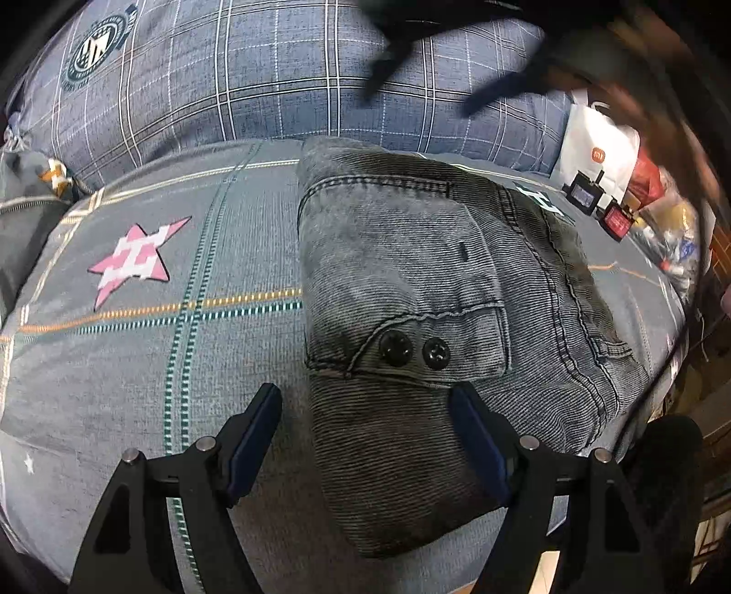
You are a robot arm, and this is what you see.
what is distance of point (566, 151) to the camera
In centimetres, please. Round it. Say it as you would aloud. forty-three centimetres
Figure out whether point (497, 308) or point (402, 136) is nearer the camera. point (497, 308)
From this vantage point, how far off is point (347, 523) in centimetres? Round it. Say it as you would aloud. eight centimetres
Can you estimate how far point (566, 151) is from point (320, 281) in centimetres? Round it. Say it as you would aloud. sixty-seven centimetres
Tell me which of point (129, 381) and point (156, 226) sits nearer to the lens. point (129, 381)
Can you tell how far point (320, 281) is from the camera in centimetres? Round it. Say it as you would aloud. twelve centimetres
